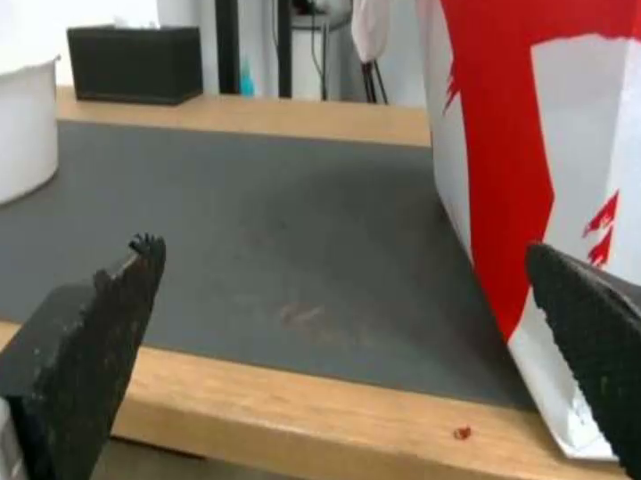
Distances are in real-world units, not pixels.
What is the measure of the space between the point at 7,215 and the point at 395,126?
1.654 feet

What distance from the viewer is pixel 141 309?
10.9cm

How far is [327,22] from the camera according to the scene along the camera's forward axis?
1.95 meters

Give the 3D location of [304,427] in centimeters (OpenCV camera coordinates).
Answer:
(-0.9, 7.3, 22.5)

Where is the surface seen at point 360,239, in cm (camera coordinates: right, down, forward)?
(3.4, -0.1, 37.2)

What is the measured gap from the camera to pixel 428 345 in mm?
270

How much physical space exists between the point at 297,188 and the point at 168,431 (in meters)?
0.26

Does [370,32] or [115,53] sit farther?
[115,53]

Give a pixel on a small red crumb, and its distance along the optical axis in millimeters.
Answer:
[463,433], 225 millimeters

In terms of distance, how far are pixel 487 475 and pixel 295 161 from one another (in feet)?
1.20

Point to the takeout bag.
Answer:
[587,137]

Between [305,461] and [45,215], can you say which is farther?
[45,215]

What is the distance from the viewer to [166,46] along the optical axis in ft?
2.42

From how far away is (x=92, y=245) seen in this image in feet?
1.15

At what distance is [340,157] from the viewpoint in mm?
544

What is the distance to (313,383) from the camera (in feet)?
0.80

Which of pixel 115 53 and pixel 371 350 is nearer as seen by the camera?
pixel 371 350

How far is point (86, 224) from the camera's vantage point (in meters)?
0.38

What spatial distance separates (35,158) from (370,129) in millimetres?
433
